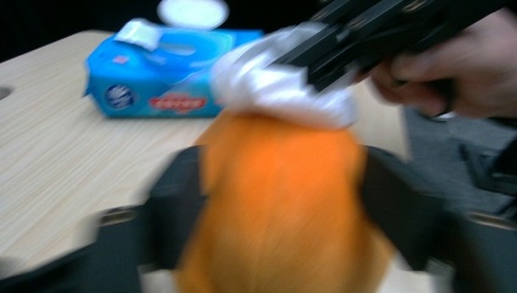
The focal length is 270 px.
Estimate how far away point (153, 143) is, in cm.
27.4
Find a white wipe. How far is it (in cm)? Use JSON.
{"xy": [200, 15], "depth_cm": 35.5}
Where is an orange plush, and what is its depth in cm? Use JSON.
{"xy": [285, 238], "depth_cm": 8.8}
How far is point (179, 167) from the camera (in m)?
0.076
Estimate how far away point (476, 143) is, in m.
1.277
